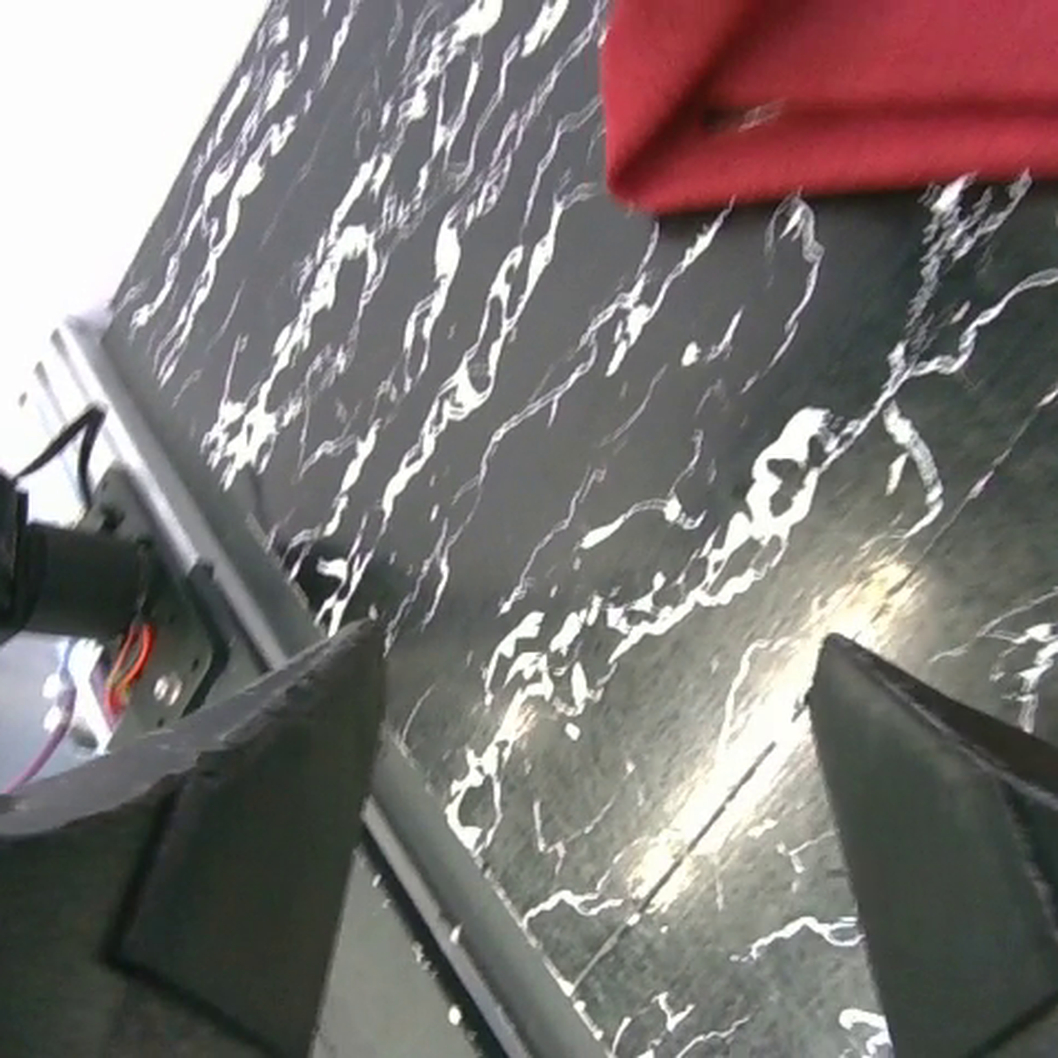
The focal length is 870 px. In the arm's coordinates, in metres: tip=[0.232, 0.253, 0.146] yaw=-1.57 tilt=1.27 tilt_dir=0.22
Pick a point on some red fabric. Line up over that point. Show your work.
Red fabric: at (869, 93)
Spot straight below the gripper: (853, 722)
Error right in the picture ≈ 0.037 m
Error up in the picture ≈ 0.190 m
Picture right, in the arm's axes = (cos(yaw), sin(yaw)) = (cos(-1.57), sin(-1.57)) = (0.001, -1.000)
Picture up, in the arm's axes = (-sin(yaw), cos(yaw)) = (1.000, 0.001)
Move = error right × picture right + error up × picture up = 0.037 × (0.001, -1.000) + 0.190 × (1.000, 0.001) = (0.190, -0.037) m
New position = tip + move = (0.232, 0.253) + (0.190, -0.037) = (0.422, 0.216) m
Distance to move = √(0.190² + (-0.037)²) = 0.194 m
Lined up already (within 0.02 m)? 0.194 ≥ 0.02, so no
